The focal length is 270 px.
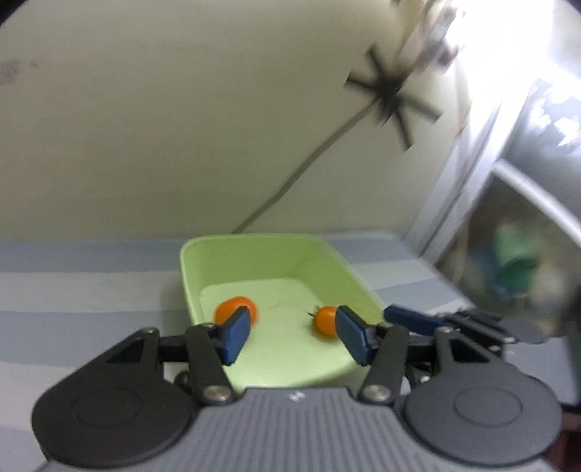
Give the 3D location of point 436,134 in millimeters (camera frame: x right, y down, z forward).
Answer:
(269, -221, 436)

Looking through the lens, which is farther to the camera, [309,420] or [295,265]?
[295,265]

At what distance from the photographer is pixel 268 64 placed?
0.248 m

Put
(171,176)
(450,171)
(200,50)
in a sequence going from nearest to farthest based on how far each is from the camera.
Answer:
(200,50) < (171,176) < (450,171)

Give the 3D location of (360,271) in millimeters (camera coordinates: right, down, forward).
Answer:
(100, 33, 418)

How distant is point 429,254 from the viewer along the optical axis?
24.11 inches

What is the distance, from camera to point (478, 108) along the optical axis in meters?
0.424

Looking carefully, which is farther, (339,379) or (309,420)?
(339,379)

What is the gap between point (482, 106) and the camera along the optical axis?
1.361ft

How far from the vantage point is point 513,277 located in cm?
44.8

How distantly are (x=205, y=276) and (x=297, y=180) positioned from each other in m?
0.187

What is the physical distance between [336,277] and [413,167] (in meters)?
0.309

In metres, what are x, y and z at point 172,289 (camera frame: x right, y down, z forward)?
(-0.137, 0.044, 0.274)

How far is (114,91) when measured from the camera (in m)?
0.189

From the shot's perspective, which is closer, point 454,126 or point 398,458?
point 398,458

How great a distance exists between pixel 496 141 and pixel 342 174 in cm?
38.3

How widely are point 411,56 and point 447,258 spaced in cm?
47.8

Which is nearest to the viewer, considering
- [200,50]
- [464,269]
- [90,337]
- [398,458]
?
[398,458]

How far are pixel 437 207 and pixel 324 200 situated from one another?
0.994 ft

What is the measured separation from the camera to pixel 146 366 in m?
0.067

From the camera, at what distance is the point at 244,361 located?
0.754 ft

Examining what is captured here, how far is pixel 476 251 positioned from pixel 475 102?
0.338 m

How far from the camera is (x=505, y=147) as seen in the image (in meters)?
0.422
